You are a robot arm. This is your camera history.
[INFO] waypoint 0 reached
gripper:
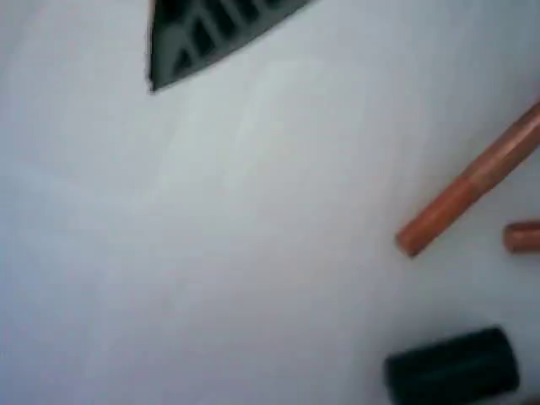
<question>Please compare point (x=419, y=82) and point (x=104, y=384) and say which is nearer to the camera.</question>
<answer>Point (x=104, y=384) is nearer.</answer>
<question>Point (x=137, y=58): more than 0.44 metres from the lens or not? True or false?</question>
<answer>False</answer>
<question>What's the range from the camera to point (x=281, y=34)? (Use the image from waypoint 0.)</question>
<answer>It's about 0.277 metres away.</answer>
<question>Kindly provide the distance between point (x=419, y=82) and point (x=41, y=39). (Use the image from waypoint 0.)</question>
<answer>Approximately 0.268 metres.</answer>
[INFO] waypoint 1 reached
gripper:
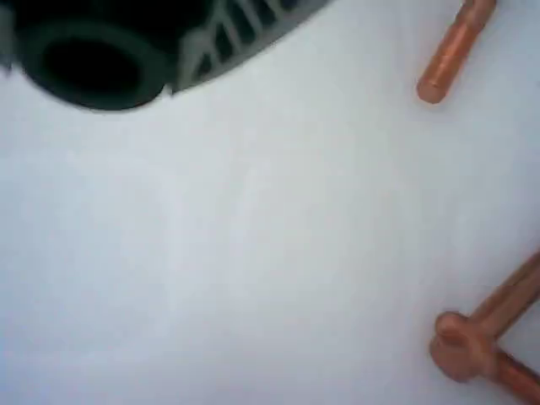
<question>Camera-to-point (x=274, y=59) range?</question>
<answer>Depth: 0.219 metres.</answer>
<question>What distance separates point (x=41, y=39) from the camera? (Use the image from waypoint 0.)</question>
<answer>The depth is 0.261 metres.</answer>
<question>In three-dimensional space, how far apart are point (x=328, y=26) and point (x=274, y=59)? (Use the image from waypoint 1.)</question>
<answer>Estimated: 0.034 metres.</answer>
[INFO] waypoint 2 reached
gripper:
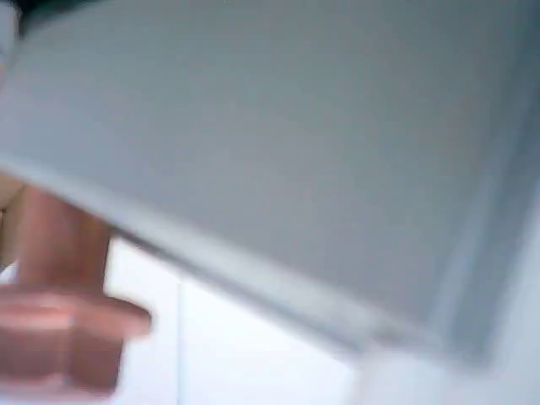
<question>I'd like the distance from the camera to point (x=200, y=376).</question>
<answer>It's roughly 0.286 metres from the lens.</answer>
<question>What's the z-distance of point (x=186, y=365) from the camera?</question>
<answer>About 0.297 metres from the camera.</answer>
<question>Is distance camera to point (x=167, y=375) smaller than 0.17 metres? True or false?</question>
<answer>False</answer>
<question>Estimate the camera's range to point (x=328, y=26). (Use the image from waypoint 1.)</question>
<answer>0.213 metres.</answer>
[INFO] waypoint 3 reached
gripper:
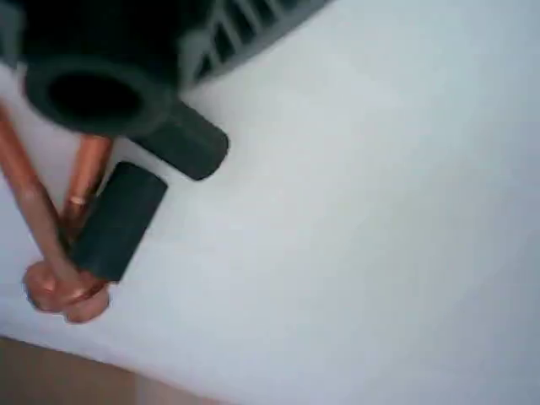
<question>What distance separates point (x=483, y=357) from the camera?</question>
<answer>Looks like 0.197 metres.</answer>
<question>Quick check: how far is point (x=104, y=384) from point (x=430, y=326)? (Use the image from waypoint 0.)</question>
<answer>roughly 0.215 metres</answer>
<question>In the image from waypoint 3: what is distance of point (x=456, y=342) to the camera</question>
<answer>It's roughly 0.201 metres from the lens.</answer>
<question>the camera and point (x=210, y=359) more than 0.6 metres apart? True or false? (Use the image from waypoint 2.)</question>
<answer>False</answer>
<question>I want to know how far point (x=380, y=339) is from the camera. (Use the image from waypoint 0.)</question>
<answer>0.258 metres or so.</answer>
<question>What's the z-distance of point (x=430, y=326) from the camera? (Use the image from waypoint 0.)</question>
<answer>Maybe 0.261 metres.</answer>
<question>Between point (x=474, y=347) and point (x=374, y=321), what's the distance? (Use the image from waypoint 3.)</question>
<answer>Best guess: 0.052 metres.</answer>
